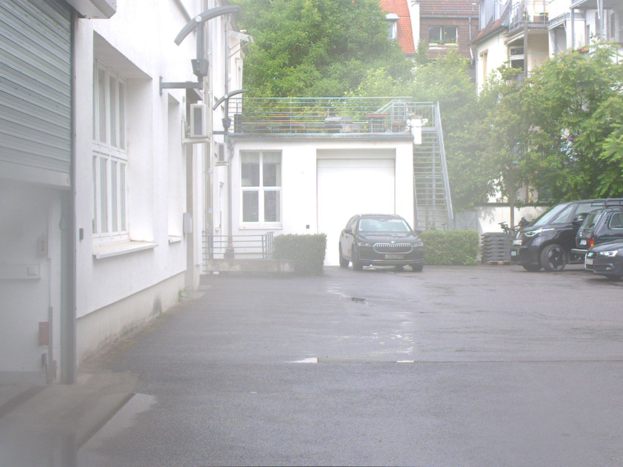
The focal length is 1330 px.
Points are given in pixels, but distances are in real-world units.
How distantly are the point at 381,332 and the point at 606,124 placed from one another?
107 feet

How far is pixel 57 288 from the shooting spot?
1144 cm

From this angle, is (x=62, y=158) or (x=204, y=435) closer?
(x=204, y=435)

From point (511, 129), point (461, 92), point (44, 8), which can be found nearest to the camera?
point (44, 8)

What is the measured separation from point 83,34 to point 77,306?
235 cm

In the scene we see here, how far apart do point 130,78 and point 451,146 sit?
32091 millimetres

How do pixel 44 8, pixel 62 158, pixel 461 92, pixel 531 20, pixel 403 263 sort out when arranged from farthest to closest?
pixel 531 20 > pixel 461 92 > pixel 403 263 > pixel 62 158 > pixel 44 8

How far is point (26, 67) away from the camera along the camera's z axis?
929 centimetres

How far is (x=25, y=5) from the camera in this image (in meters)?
9.36

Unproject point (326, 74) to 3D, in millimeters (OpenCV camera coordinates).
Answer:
(766, -8206, 69082)

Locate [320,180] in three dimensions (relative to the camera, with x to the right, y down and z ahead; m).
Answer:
(0.28, -1.61, 40.93)

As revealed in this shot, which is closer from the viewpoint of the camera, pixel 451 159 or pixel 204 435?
pixel 204 435

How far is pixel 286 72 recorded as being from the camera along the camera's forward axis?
68142mm

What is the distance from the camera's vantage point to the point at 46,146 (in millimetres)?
10103

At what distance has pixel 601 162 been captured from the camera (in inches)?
1861

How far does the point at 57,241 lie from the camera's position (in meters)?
11.4

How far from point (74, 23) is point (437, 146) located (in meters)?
37.6

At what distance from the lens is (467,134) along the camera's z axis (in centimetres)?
5182

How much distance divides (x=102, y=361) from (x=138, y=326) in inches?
105

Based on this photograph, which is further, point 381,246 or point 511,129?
point 511,129

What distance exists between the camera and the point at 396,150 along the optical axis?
41500mm

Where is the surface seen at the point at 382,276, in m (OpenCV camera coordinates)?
(1.64, 0.97, 30.61)

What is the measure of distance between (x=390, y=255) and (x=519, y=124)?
1503 centimetres
